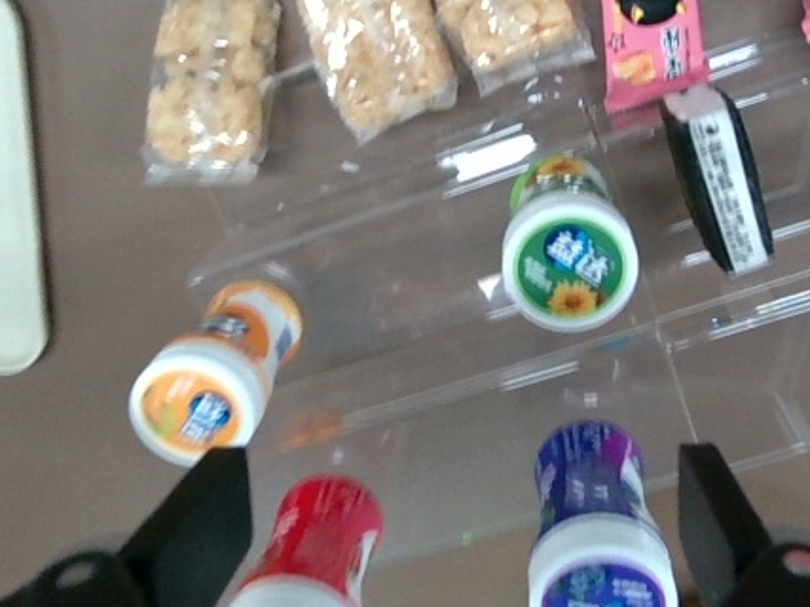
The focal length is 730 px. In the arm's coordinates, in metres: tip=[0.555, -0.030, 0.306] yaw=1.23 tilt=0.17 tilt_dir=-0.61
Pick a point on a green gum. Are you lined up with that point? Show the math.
Green gum: at (570, 253)
Going straight down, the gripper lands at: (510, 222)
Gap right in the image ≈ 0.024 m
Gap up in the image ≈ -0.010 m
Image right, in the arm's axes = (cos(yaw), sin(yaw)) = (cos(1.23), sin(1.23)) = (0.334, 0.942)
Image up, in the arm's axes = (-sin(yaw), cos(yaw)) = (-0.942, 0.334)
Move = gap right · image right + gap up · image up = 0.024 · (0.334, 0.942) + (-0.010) · (-0.942, 0.334) = (0.017, 0.019) m
New position = tip + move = (0.555, -0.030) + (0.017, 0.019) = (0.572, -0.011) m
Distance to move = √(0.017² + 0.019²) = 0.025 m
Lined up (within 0.02 m)? 0.025 ≥ 0.02, so no
